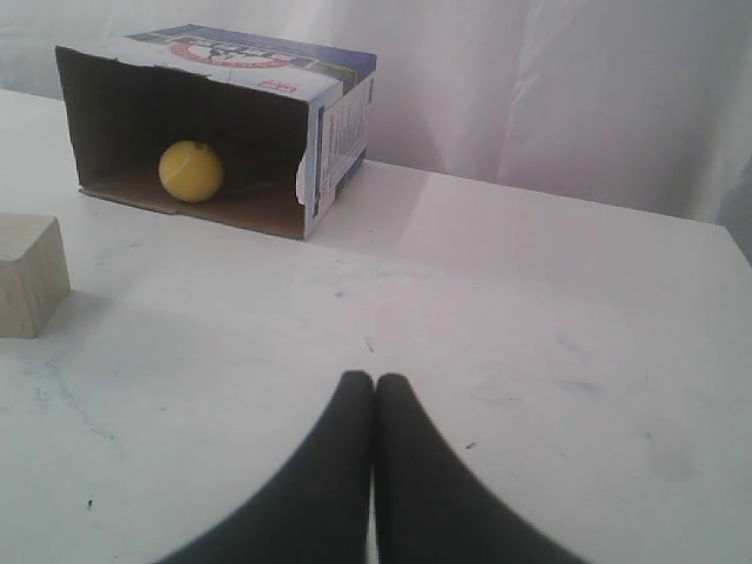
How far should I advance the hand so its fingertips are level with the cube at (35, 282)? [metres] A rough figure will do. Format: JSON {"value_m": 0.26}
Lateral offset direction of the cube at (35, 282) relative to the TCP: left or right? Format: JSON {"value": "left"}
